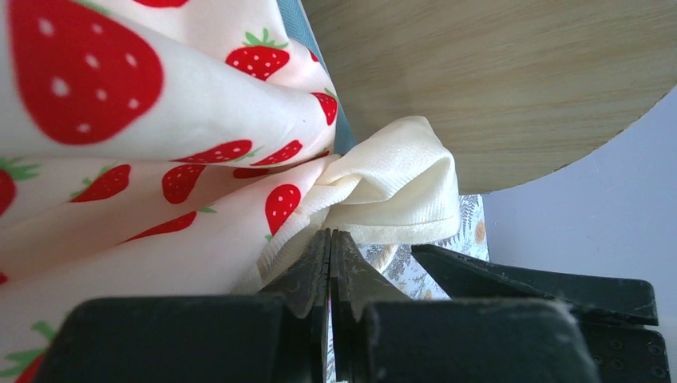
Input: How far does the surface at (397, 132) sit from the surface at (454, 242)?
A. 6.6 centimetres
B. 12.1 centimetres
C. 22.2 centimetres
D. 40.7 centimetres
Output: D.
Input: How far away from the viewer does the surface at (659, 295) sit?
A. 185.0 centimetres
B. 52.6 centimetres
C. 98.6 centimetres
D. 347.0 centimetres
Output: B.
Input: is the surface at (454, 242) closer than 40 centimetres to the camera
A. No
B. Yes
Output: A.
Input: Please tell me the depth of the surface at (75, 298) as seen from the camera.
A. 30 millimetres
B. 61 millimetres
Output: B.
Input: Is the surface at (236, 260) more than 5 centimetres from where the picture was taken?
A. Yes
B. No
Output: A.
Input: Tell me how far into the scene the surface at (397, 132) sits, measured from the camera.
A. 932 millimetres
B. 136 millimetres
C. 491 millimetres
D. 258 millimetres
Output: B.
